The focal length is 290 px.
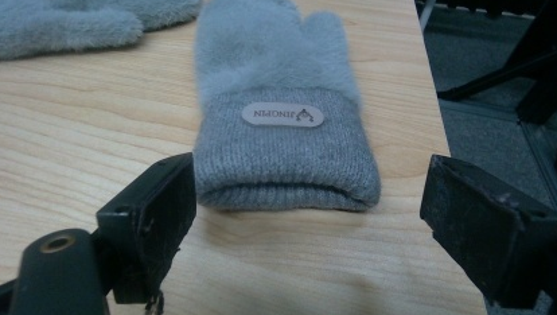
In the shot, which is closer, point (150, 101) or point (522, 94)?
point (150, 101)

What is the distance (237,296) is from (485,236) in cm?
8.6

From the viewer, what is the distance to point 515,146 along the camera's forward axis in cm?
108.6

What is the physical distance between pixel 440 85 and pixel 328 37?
4.244 ft

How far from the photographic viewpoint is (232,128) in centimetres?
13.4

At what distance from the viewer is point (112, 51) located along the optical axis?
0.744 ft

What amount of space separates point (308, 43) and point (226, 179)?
0.113 metres

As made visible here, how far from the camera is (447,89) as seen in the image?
125.7 centimetres

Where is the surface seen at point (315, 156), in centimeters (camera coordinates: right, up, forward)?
(1.6, 0.0, 12.5)

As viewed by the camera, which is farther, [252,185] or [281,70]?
[281,70]

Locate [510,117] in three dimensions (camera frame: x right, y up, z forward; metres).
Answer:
(0.956, 0.164, 1.193)

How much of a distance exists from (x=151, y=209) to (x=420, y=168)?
5.62 inches

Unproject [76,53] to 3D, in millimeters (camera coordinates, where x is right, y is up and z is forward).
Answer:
(-156, 80, 223)

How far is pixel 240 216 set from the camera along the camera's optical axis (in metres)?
0.137

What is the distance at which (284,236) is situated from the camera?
0.131 metres

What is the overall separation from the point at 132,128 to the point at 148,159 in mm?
29

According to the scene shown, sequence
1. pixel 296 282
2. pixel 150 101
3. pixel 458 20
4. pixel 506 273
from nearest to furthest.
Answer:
pixel 506 273 < pixel 296 282 < pixel 150 101 < pixel 458 20

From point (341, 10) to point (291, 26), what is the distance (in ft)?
0.440

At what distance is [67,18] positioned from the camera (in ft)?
0.683

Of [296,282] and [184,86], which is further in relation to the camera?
[184,86]

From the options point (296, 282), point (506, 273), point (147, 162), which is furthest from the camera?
point (147, 162)

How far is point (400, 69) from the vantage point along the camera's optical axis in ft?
0.748

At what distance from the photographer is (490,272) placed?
68mm
